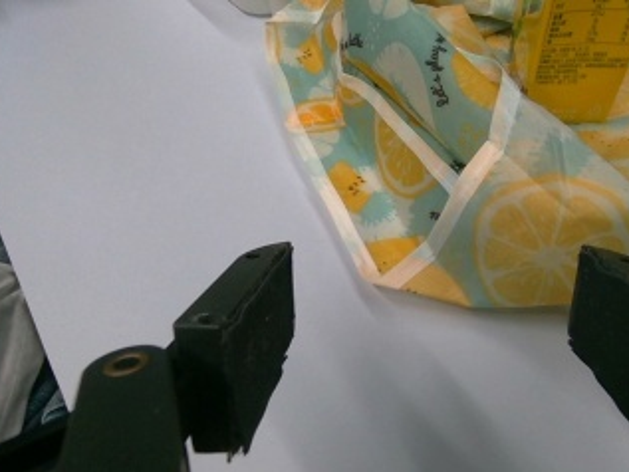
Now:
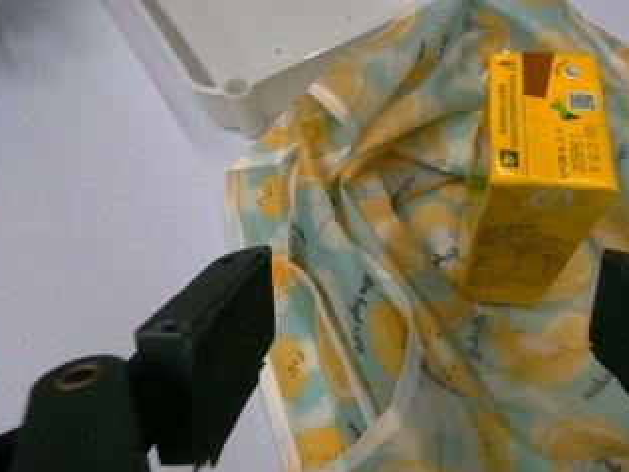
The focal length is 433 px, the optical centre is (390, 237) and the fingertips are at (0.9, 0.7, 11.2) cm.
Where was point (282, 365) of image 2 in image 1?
[343, 185]
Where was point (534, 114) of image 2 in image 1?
out of view
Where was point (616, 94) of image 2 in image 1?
out of view
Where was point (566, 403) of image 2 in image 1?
out of view
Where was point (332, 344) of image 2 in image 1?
[401, 143]
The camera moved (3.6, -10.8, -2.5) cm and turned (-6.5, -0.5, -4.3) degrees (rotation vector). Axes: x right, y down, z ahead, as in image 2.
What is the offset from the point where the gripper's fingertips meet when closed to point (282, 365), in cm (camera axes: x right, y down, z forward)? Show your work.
Match in image 1: (343, 185)
Lens distortion: small
With the camera's turn undone = (343, 185) rotated by (6.5, 0.5, 4.3) degrees = (352, 131)
Shift in y = 131 - 365 = -234 px
Pixels from centre = 131 - 237 = -106 px
Depth = (focal length * move down - pixels from centre * move ahead) / shift = (433 * (-10.8) - (-106) * (-2.5)) / (-234) = (-4676.4 - 265) / (-234) = -4941.4 / (-234) = 21.1 cm
Right of the camera = (x - centre x) * depth / focal length = (282 - 390) * 21.1 / 433 = -5.3 cm
Down from the camera = (y - centre y) * depth / focal length = (365 - 237) * 21.1 / 433 = 6.2 cm
From the fingertips = (right, down, depth) - fingertips = (-5.3, 6.2, 21.1) - (0.9, 0.7, 11.2) = (-6.2, 5.5, 9.9) cm
Between the fingers? no
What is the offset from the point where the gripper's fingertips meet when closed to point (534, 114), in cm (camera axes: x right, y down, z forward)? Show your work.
Match in image 1: out of view, so can't triangulate
Estimated depth ~ 14.9 cm
Right of the camera = (x - centre x) * depth / focal length = (534 - 390) * 14.9 / 433 = 5.0 cm
Down from the camera = (y - centre y) * depth / focal length = (114 - 237) * 14.9 / 433 = -4.2 cm
From the fingertips = (right, down, depth) - fingertips = (5.0, -4.2, 14.9) - (0.9, 0.7, 11.2) = (4.1, -4.9, 3.7) cm
Between the fingers? no
